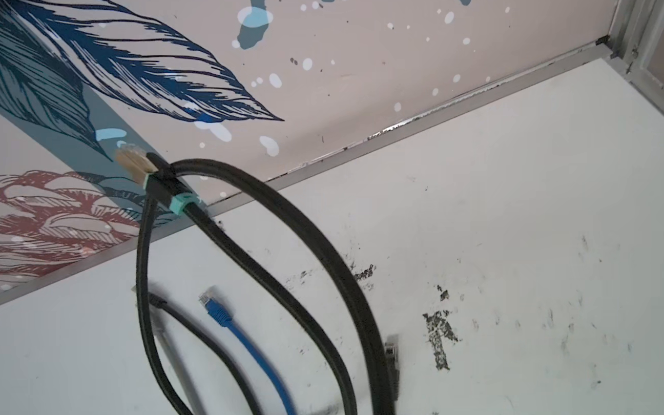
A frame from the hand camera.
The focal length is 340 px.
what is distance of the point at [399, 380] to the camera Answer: 268 millimeters
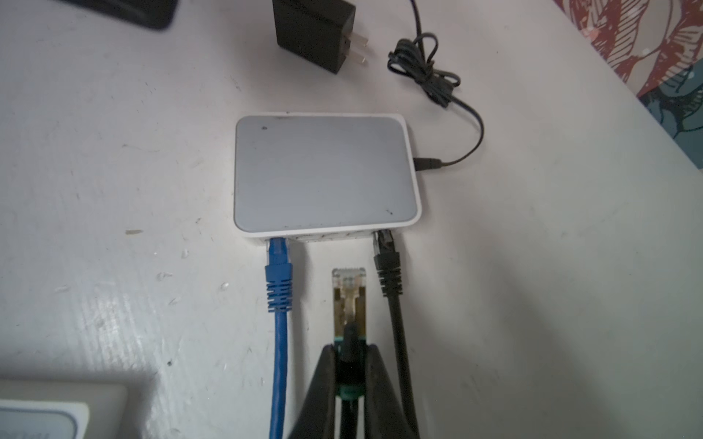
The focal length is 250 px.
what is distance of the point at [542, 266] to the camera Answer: 169 millimeters
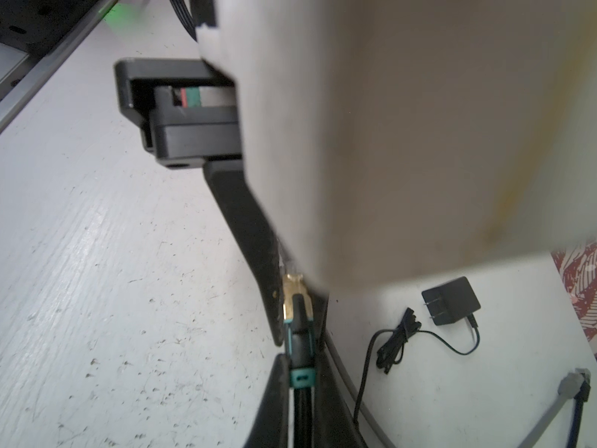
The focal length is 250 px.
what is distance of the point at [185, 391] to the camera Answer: 167 millimeters
